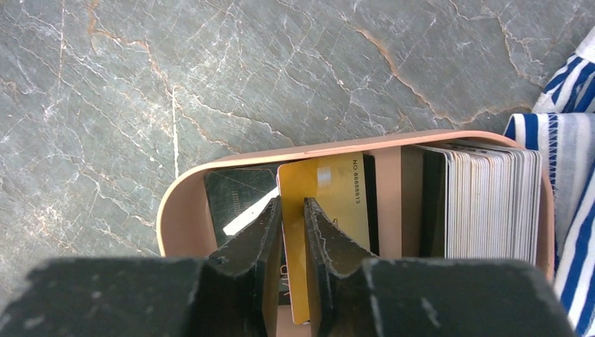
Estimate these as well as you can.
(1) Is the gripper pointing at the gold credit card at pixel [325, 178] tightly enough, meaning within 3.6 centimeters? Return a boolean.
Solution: true
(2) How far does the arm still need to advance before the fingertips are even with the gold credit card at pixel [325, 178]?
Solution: 1.1 centimeters
